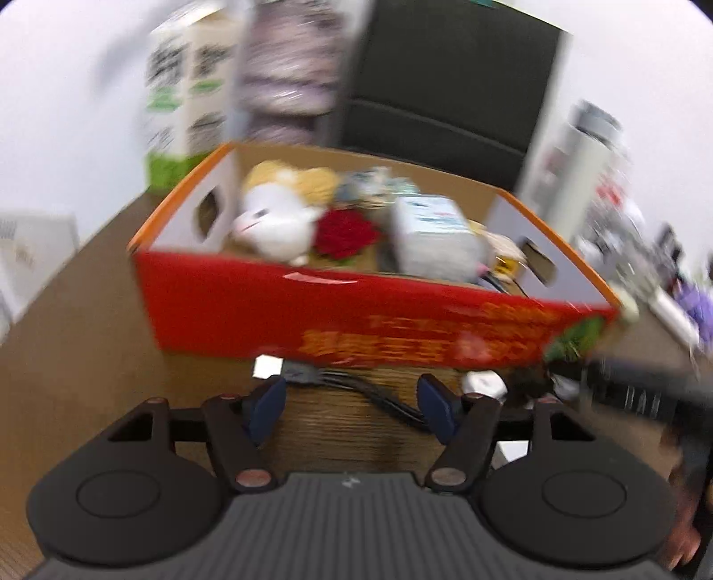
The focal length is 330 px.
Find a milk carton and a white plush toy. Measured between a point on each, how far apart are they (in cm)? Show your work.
Milk carton: pixel (191, 57), depth: about 23.1 cm
White plush toy: pixel (276, 222), depth: about 23.1 cm
Offset in the image plane: about 20.4 cm
Depth offset = 23.1 - 23.1 = 0.0 cm
Straight-line distance = sqrt(offset in the image plane^2 + depth offset^2) = sqrt(20.4^2 + 0.0^2) = 20.4 cm
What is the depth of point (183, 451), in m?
0.13
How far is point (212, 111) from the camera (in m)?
0.30
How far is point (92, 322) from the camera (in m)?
0.17
